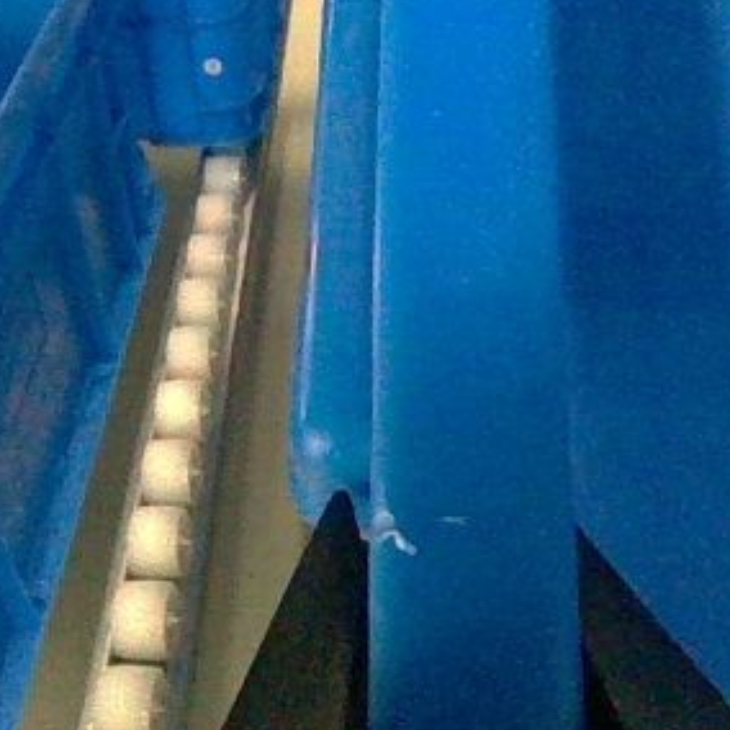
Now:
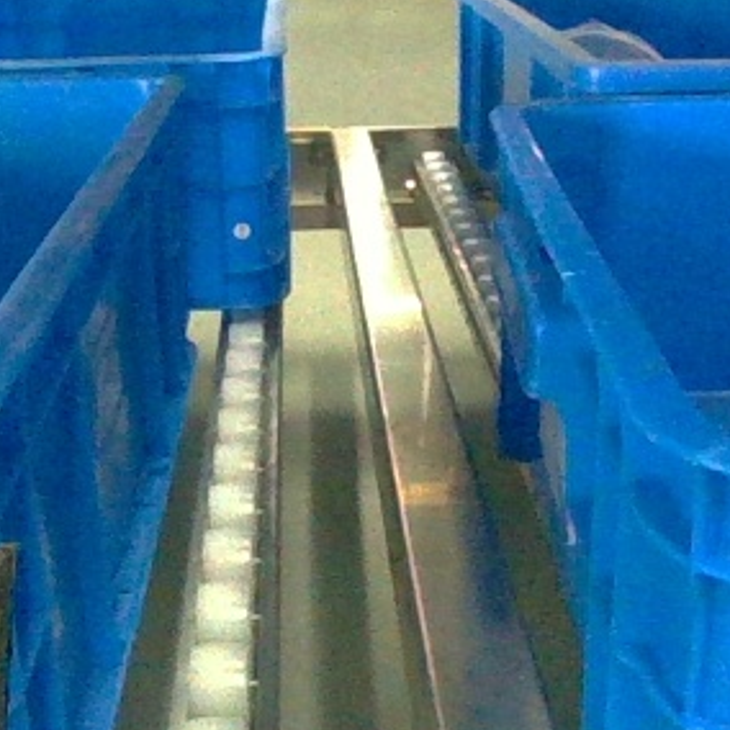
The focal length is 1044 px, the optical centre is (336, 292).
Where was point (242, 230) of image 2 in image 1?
[213, 65]
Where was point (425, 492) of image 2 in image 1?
hidden
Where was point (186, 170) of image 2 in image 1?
[147, 8]
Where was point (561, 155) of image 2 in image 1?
hidden
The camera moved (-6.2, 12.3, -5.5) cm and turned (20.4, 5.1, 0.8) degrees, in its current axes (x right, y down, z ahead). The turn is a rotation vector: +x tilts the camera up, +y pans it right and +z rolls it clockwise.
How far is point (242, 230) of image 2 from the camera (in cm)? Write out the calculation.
In image 1: (213, 65)
Lens distortion: small
With the camera's turn undone = (213, 65) rotated by (-20.4, -5.1, -0.8) degrees = (118, 443)
Shift in y = 443 - 230 = 213 px
Pixels from centre = 443 - 292 = 151 px
Depth = (focal length * move down - pixels from centre * move ahead) / shift = (1044 * 12.3 - 151 * (-5.5)) / 213 = (12841.2 - (-830.5)) / 213 = 13671.7 / 213 = 64.2 cm
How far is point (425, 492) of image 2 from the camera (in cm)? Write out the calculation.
In image 1: hidden, so can't triangulate
Depth: about 46.6 cm
